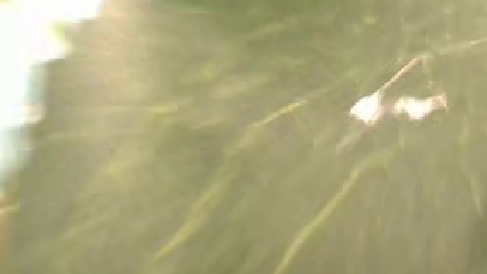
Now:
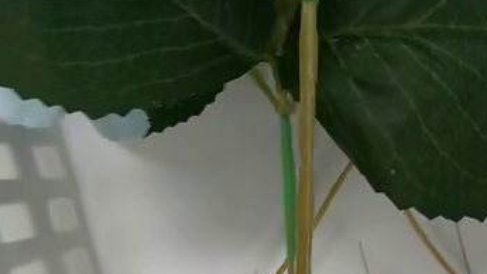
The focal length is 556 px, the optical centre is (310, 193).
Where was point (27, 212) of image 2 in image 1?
out of view
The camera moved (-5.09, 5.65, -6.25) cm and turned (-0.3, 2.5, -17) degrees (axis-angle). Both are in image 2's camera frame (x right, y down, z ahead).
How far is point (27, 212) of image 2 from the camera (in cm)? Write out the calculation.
Match in image 1: out of view, so can't triangulate
Depth ≈ 23.9 cm
